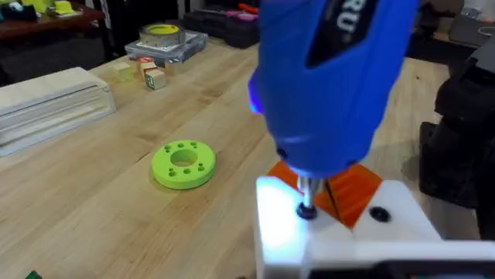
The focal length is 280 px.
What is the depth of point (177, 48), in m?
0.692
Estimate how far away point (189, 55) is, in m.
0.724
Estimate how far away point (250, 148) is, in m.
0.454
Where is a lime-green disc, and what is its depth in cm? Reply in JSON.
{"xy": [182, 162], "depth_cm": 41.4}
